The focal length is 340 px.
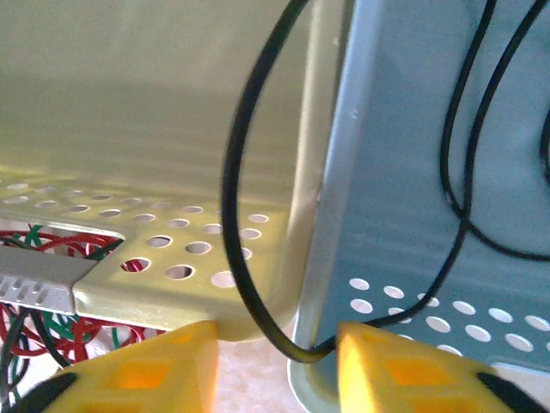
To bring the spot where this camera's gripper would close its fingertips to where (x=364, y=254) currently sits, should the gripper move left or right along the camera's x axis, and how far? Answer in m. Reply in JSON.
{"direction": "right", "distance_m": 0.042}

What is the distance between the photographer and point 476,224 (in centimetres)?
14.9

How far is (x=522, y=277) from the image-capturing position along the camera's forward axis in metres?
0.153

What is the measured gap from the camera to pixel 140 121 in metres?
0.160

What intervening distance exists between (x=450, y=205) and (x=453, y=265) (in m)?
0.030

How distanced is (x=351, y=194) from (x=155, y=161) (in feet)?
0.312

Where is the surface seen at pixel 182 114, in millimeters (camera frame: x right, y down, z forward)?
(-43, -44, 156)

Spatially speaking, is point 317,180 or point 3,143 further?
point 3,143

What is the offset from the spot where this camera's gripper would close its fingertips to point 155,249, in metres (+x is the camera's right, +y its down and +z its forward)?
(-0.039, -0.023, 0.016)

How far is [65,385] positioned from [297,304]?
52 mm

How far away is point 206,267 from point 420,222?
0.332 feet

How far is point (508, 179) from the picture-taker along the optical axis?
0.140 meters

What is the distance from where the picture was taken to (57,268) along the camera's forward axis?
0.098m

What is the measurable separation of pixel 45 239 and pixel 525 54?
23.9 cm

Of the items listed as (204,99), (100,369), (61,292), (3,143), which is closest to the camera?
(100,369)

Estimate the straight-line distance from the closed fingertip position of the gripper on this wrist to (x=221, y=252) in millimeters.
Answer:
33

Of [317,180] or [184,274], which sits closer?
[317,180]

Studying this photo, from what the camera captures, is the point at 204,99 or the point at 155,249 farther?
the point at 204,99

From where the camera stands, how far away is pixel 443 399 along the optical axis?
0.190ft

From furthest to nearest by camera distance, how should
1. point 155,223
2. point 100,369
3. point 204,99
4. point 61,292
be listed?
point 204,99, point 155,223, point 61,292, point 100,369

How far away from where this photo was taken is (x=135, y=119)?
16.0 cm

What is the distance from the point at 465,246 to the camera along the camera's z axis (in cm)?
15.3

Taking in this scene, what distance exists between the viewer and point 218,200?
16.6cm

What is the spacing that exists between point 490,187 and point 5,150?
23.8cm

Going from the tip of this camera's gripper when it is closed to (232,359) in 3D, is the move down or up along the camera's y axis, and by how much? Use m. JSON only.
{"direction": "down", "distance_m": 0.052}

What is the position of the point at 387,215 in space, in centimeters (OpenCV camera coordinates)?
(5.1, 0.2, 15.5)

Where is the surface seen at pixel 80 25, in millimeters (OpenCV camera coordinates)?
(-88, -83, 151)
